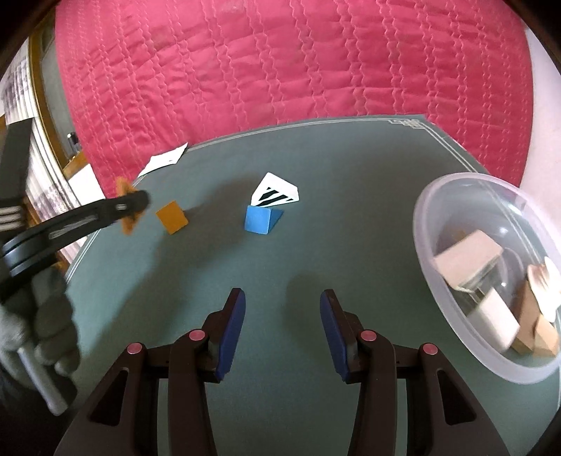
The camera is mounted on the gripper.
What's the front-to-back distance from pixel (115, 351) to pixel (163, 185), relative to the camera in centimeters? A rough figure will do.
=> 24
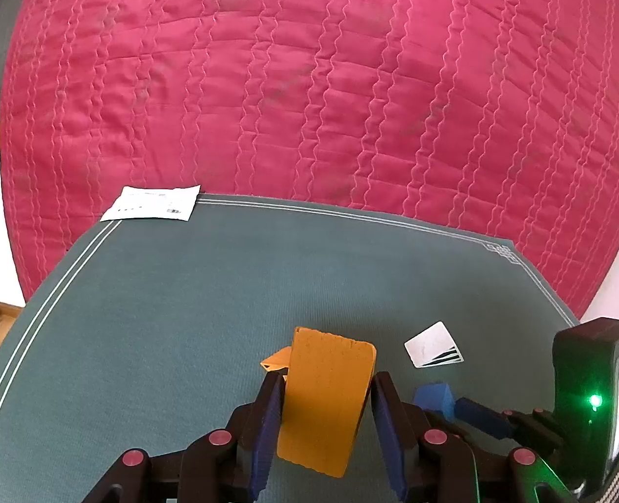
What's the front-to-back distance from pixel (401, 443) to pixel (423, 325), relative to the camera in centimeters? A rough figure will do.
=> 23
